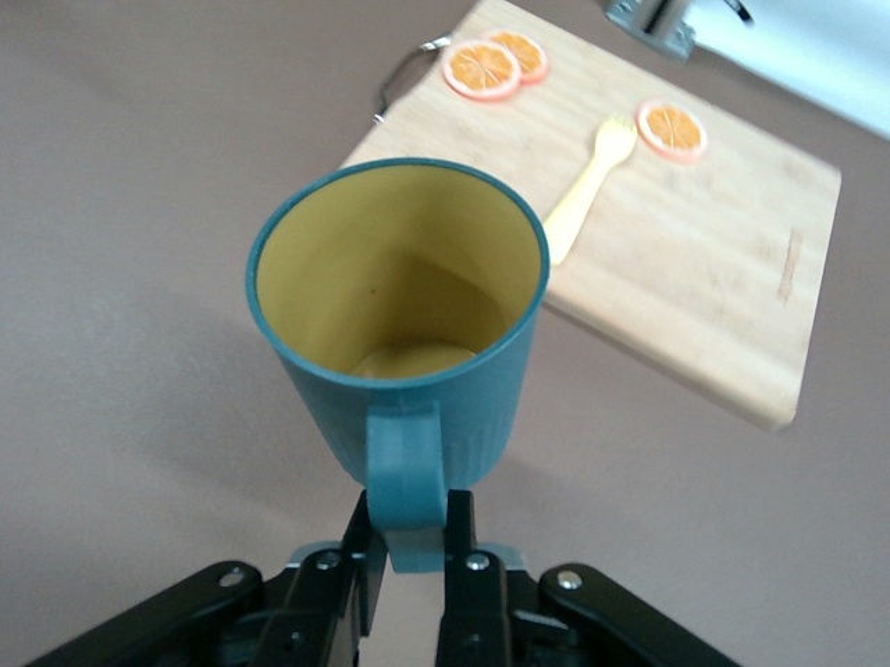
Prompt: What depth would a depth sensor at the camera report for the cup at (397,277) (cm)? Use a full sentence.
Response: The range from the camera to the cup at (397,277) is 18.5 centimeters.

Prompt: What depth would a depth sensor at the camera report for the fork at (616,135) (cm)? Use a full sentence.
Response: The range from the camera to the fork at (616,135) is 39.2 centimeters.

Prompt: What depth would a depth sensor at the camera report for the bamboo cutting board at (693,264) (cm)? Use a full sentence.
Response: The range from the camera to the bamboo cutting board at (693,264) is 36.8 centimeters.

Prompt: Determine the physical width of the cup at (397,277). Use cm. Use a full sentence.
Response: The width of the cup at (397,277) is 6.9 centimeters.

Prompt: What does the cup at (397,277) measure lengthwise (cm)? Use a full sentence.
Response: The longest measurement of the cup at (397,277) is around 10.1 centimeters.

